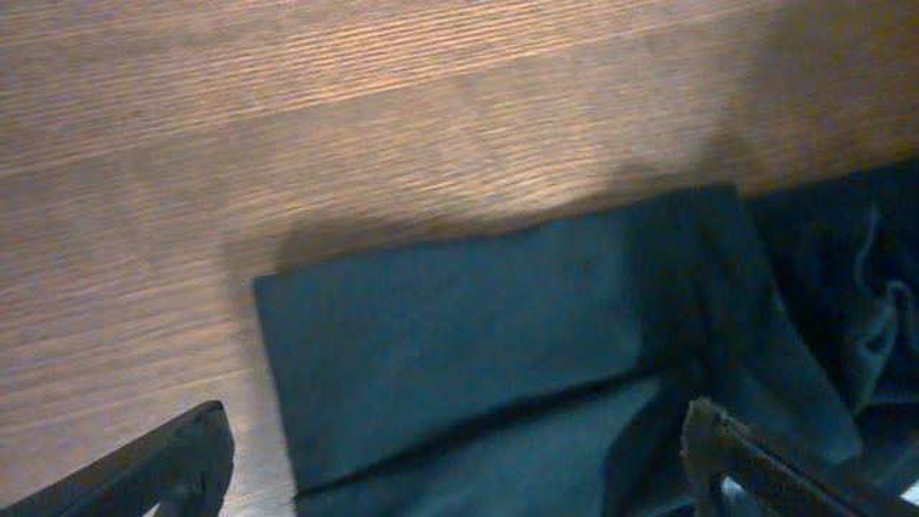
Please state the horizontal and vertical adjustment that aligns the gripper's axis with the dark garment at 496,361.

right: 1.5 cm, down: 5.2 cm

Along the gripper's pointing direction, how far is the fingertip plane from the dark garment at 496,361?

8.6 cm

